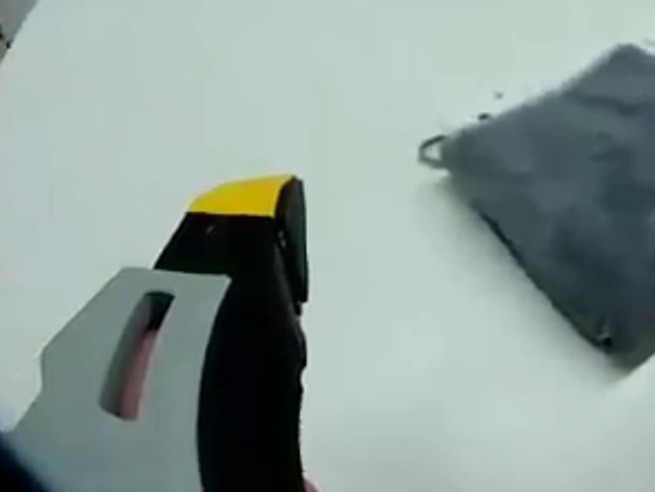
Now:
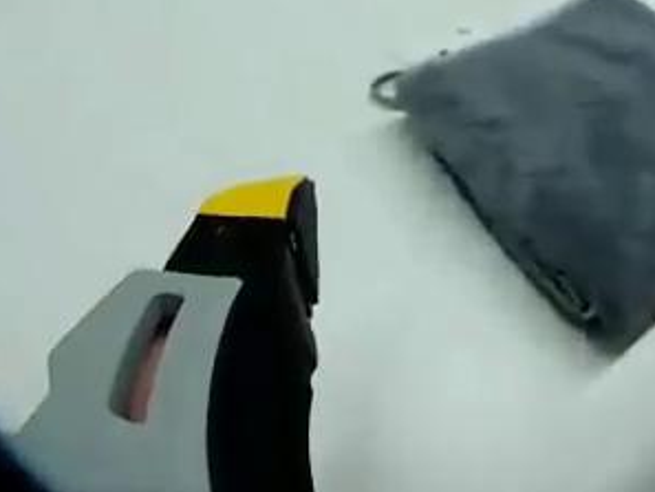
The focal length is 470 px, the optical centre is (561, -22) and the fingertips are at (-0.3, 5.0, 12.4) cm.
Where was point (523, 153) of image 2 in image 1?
[547, 201]
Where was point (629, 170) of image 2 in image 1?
[639, 212]
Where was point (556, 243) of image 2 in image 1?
[574, 276]
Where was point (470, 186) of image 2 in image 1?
[505, 231]
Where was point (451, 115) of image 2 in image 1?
[488, 172]
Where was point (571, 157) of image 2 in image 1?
[588, 203]
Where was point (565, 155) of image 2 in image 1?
[583, 201]
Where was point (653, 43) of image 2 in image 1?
out of view
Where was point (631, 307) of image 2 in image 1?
[637, 329]
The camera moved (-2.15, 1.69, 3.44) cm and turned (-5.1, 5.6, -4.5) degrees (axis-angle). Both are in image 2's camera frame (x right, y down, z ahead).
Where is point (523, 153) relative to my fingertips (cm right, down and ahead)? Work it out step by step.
Same point in image 1: (547, 201)
Lens distortion: large, but it mostly cancels out here
With the camera's turn undone = (547, 201) rotated by (5.1, -5.6, 4.5) degrees = (487, 150)
Disparity in x = 487 − 523 = -36 px
Pixels from centre = 487 − 561 = -74 px
Depth = (focal length × move right − pixels from centre × move ahead) ÷ disparity = (470 × (-2.15) − (-74) × 3.44) ÷ (-36) = (-1010.5 − (-254.56)) ÷ (-36) = -755.94 ÷ (-36) = 21.0 cm
Right of the camera ≈ -1.8 cm
Down from the camera ≈ 8.3 cm
From the fingertips = (right, down, depth) − fingertips = (-1.8, 8.3, 21.0) − (-0.3, 5.0, 12.4) = (-1.5, 3.3, 8.6) cm
Would the fingertips close on that exact spot? no
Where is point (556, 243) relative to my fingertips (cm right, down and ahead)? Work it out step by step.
Same point in image 1: (574, 276)
Lens distortion: large, but it mostly cancels out here
With the camera's turn undone = (574, 276) rotated by (5.1, -5.6, 4.5) degrees = (508, 220)
Disparity in x = 508 − 556 = -48 px
Pixels from centre = 508 − 561 = -53 px
Depth = (focal length × move right − pixels from centre × move ahead) ÷ disparity = (470 × (-2.15) − (-53) × 3.44) ÷ (-48) = (-1010.5 − (-182.32)) ÷ (-48) = -828.18 ÷ (-48) = 17.3 cm
Right of the camera ≈ -0.2 cm
Down from the camera ≈ 11.1 cm
From the fingertips = (right, down, depth) − fingertips = (-0.2, 11.1, 17.3) − (-0.3, 5.0, 12.4) = (0.1, 6.1, 4.9) cm
Would the fingertips close on that exact spot? no
